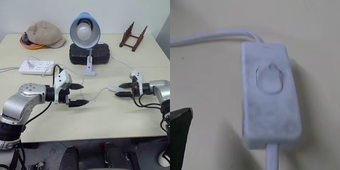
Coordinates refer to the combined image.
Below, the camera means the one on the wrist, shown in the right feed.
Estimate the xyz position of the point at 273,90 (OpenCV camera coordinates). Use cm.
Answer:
(0.9, 0.3, 10.9)

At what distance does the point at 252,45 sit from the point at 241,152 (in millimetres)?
62

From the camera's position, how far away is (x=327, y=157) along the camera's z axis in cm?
11.4

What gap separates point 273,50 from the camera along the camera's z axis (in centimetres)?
12.5

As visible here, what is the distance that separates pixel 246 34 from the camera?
0.533ft

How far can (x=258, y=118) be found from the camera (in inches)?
3.99

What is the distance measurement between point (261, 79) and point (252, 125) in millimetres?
25

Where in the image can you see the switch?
(270, 92)

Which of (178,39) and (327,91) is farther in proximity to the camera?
(178,39)

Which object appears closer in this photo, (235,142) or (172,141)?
(172,141)

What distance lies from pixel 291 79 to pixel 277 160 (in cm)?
4.0

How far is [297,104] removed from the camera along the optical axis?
106 millimetres

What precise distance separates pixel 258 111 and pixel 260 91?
11 millimetres

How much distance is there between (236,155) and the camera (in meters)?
0.124

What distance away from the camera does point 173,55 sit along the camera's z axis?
0.574 feet

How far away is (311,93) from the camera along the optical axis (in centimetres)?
13.5

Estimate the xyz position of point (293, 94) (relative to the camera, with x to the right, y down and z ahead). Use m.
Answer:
(0.019, 0.005, 0.109)

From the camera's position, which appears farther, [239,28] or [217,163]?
[239,28]
